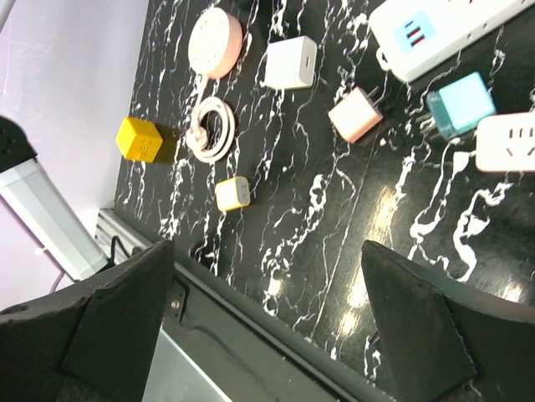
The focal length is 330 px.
Using top-left origin pixel coordinates, which of the white adapter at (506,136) or the white socket block at (290,64) has the maximum vertical coordinate?
the white adapter
Is the white adapter's pixel column index in the image lower than the white socket block at (290,64)'s?
no
Compared with the white socket block at (290,64), does the white adapter need the focus ring turned more toward minimum focus?
yes
After a left-right flip of the image, is the white socket block at (290,64) to the left or right of the teal plug?
right
Is the white adapter closer to the image's left edge than to its right edge?
no
If the gripper moves left in the camera's view, relative to the teal plug is it heading away from it or toward it?
away from it
